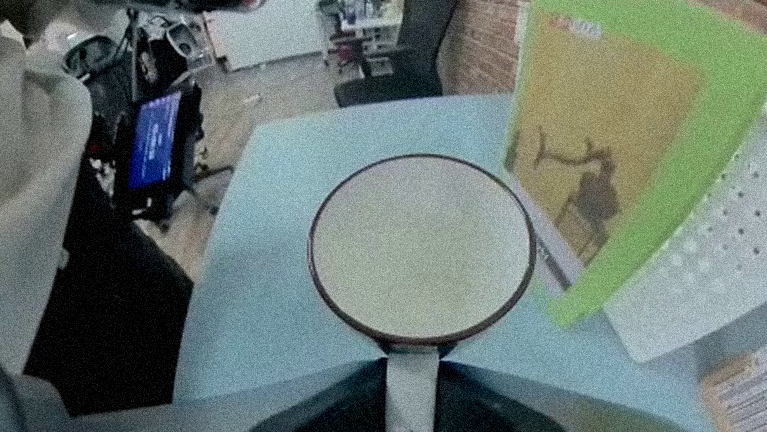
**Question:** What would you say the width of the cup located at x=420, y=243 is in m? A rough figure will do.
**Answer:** Approximately 0.08 m

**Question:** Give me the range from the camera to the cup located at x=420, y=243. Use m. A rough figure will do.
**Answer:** Approximately 0.10 m

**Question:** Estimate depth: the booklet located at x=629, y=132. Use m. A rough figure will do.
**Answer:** Approximately 0.11 m

